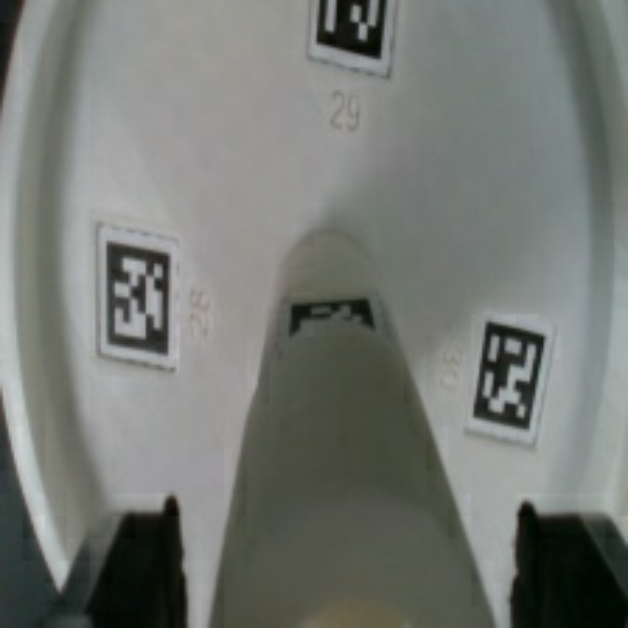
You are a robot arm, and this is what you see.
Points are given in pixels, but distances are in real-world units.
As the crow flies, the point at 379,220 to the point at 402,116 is 2.0 cm.
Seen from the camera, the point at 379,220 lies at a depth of 14.5 cm.
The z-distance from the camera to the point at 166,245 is 14.5 cm.
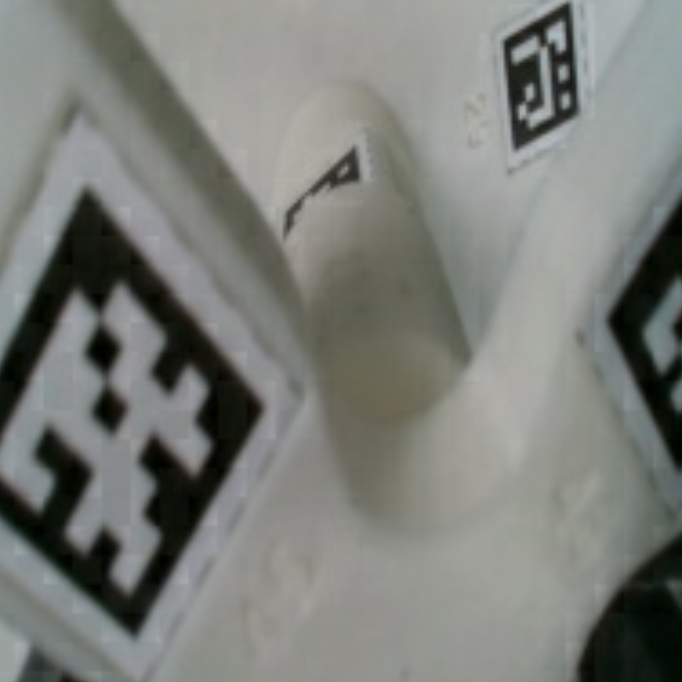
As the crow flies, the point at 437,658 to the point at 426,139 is 11.7 cm.
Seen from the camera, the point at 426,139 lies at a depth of 16.5 cm.
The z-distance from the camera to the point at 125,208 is 4.1 cm.
